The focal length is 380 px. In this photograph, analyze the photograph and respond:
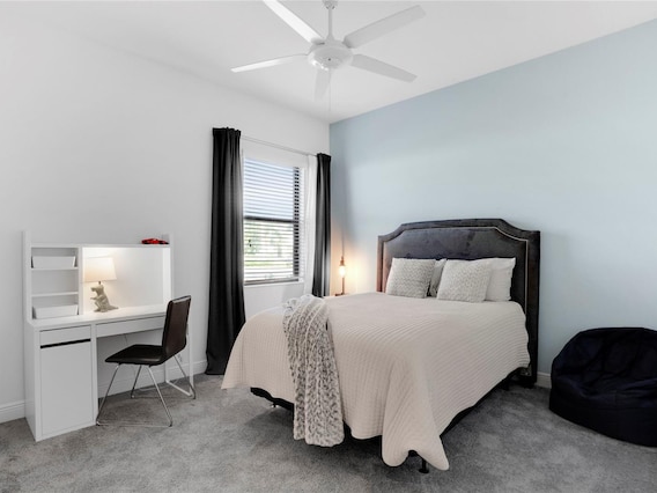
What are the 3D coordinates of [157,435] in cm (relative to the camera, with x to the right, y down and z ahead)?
(-108, 119, 242)

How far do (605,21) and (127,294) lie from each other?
4273mm

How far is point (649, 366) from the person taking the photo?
8.65 ft

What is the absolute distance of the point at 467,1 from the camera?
2534 mm

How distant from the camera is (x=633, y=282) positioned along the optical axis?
286 centimetres

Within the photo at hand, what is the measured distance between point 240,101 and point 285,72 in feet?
2.23

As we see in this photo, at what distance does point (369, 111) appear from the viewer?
4.62 m

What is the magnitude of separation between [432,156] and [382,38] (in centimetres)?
144

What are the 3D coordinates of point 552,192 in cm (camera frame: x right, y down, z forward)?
(191, -46, 325)

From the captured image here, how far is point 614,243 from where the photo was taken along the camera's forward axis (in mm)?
2933

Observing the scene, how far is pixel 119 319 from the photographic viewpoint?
2.79 m

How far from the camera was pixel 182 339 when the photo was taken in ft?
9.41

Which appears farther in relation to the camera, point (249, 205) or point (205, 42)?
point (249, 205)

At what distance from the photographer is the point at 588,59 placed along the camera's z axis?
3058mm

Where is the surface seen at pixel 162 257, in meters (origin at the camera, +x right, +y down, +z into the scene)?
(-1.47, 0.10, 3.40)

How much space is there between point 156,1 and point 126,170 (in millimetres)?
1324

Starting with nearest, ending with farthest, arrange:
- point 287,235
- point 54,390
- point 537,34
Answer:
point 54,390 → point 537,34 → point 287,235

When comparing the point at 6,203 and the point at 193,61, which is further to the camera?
the point at 193,61

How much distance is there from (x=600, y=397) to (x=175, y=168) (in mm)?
3709

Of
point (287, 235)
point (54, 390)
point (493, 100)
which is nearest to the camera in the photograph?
point (54, 390)

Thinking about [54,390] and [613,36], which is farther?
[613,36]

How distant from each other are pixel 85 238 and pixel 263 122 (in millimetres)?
2143

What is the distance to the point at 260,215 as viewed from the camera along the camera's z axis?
4.28 metres
